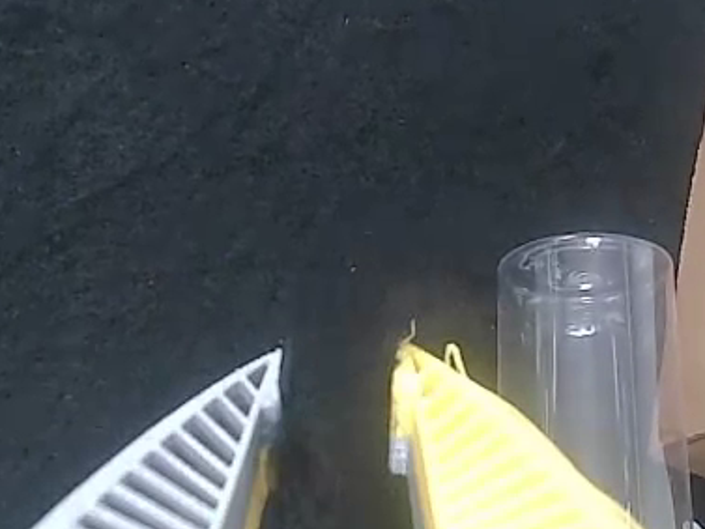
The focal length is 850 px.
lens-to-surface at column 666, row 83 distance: 26.2 centimetres
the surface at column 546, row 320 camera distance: 19.5 centimetres
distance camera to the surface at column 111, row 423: 19.2 centimetres
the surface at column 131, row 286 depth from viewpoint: 20.5 centimetres
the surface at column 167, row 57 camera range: 23.1 centimetres
